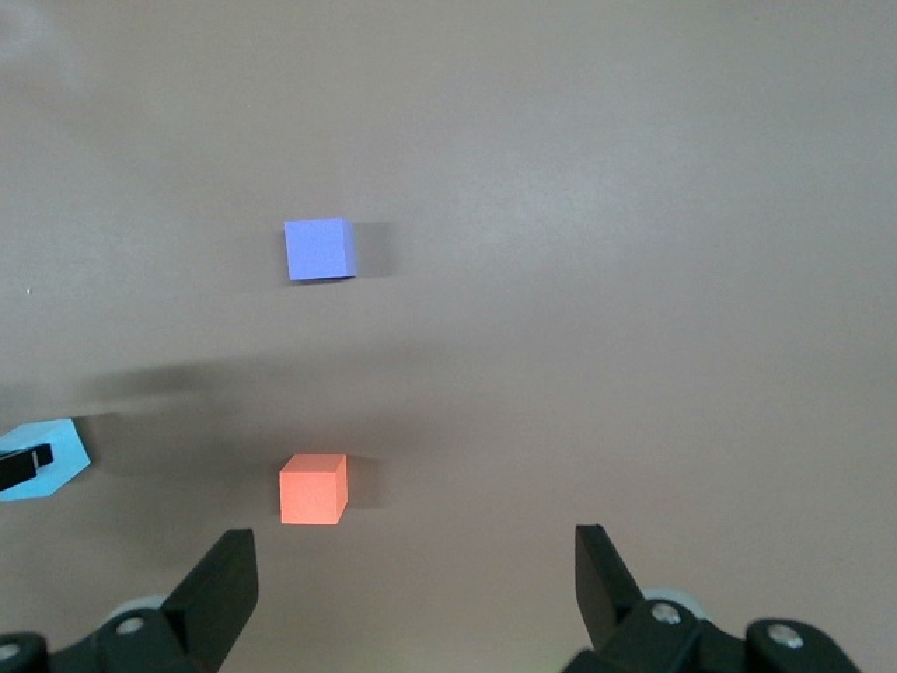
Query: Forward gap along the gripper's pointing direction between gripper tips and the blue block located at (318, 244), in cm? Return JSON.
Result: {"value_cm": 40.3}
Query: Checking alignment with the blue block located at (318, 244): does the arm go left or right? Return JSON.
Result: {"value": "left"}
